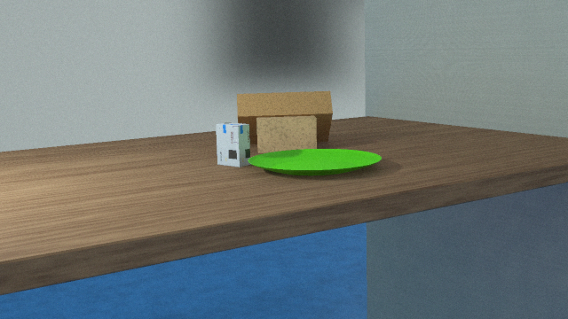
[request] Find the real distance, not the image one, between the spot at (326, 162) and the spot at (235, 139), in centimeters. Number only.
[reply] 13.9
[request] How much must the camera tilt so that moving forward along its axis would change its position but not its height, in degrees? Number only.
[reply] 9
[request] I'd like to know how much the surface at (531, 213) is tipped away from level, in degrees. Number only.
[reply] 90
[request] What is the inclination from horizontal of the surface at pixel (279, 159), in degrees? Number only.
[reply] 17
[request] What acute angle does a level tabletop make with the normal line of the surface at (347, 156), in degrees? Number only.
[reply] 71
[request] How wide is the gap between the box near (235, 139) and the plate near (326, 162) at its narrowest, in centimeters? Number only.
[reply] 1.0
